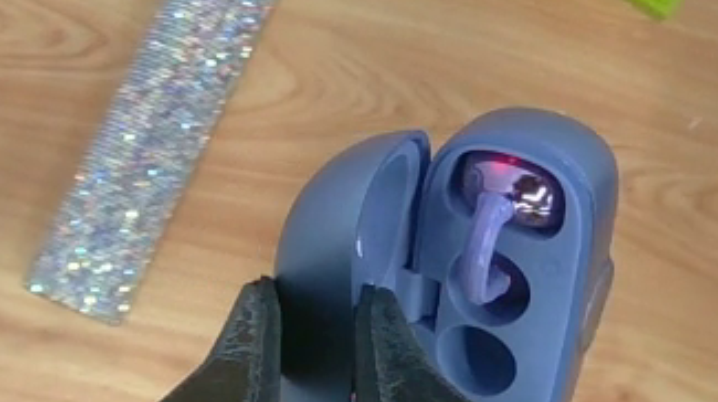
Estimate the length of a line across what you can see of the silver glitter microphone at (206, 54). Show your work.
Actual span ≈ 3.9 cm
Endpoints: (151, 29), (241, 70)
Span in pixels = √((241 − 151)² + (70 − 29)²) = 99 px
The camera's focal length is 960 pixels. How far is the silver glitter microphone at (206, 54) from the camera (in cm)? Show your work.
Distance = focal length × actual span ÷ span in pixels = 960 × 3.9 ÷ 99 = 37.8 cm
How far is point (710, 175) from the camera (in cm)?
43.7
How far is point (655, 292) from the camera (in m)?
0.426
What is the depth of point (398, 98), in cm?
42.0
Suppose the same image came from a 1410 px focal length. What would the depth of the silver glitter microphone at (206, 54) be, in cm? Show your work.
Distance = focal length × actual span ÷ span in pixels = 1410 × 3.9 ÷ 99 = 55.5 cm
